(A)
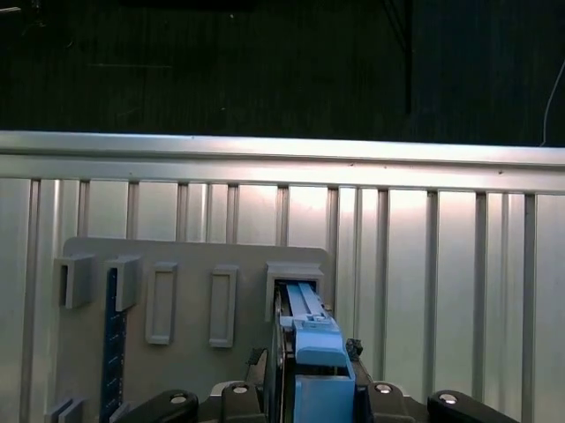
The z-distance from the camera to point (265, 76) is 1.089 m.
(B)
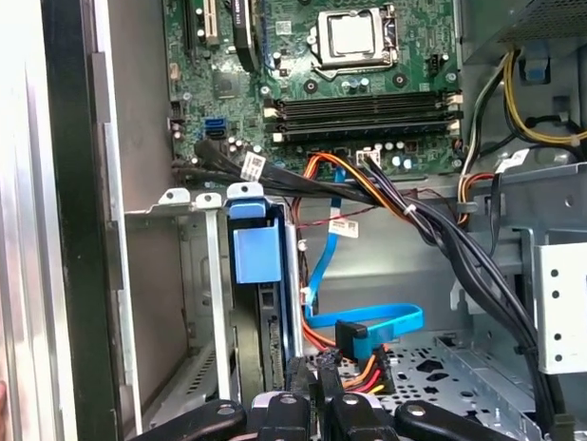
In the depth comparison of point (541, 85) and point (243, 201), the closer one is point (243, 201).
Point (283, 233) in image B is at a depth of 0.191 m.
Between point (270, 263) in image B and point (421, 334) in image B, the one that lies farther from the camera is point (421, 334) in image B.
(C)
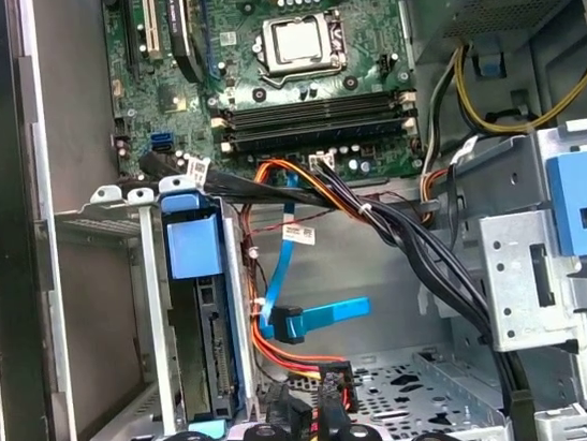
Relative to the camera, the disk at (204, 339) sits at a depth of 0.197 m.
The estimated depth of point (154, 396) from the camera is 0.266 m.
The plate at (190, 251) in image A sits 0.268 m from the camera.
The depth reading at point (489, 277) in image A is 0.278 m.
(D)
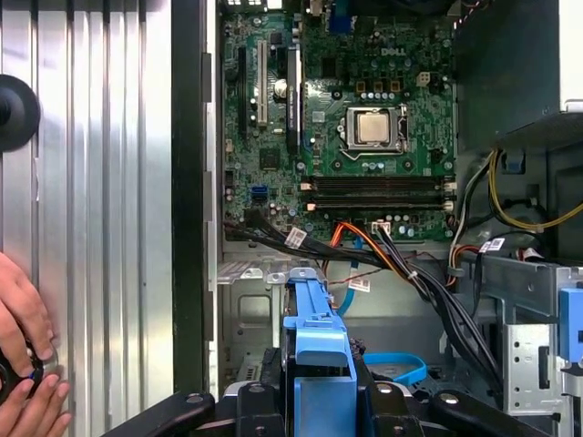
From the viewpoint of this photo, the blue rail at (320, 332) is 0.123 m away.
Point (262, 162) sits 0.379 m from the camera.
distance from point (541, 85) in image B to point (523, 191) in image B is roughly 0.150 m
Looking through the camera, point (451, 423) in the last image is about 0.101 m away.
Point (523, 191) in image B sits 0.238 m from the camera.
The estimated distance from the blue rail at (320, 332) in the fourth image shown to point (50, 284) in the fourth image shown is 0.388 m.
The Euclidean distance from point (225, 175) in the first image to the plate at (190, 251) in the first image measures 0.065 m.
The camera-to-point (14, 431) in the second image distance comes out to 0.342 m.
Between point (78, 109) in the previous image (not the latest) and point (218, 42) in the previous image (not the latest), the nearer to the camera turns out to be point (78, 109) in the previous image (not the latest).
